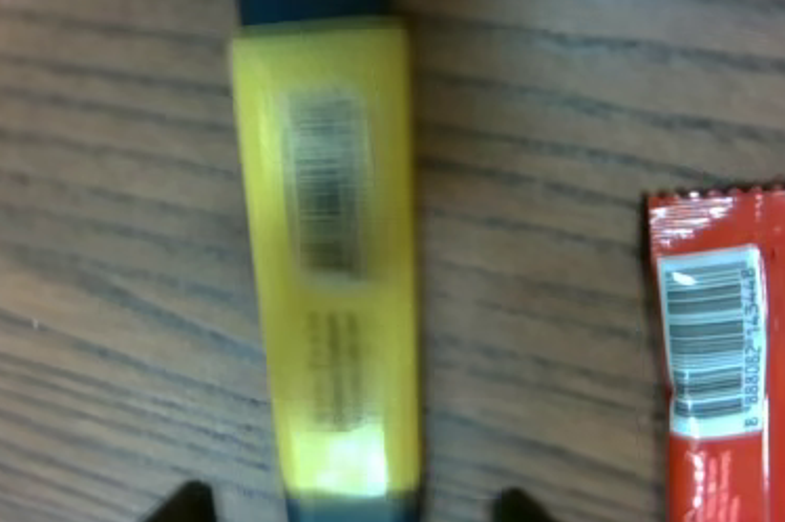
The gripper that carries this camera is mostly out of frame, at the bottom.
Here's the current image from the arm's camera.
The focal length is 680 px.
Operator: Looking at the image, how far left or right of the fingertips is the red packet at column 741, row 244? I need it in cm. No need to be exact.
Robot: For the red packet at column 741, row 244: 6 centimeters right.
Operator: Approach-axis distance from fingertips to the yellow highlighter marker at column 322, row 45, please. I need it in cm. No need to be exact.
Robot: About 2 centimeters, forward only.
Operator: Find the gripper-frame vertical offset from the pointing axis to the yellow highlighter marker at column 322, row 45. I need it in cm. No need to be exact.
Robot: The gripper should go 6 centimeters up.
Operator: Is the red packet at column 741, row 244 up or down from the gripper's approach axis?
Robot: You'd move up.
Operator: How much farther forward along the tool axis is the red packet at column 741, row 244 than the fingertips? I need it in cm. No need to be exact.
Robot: Approx. 3 centimeters.
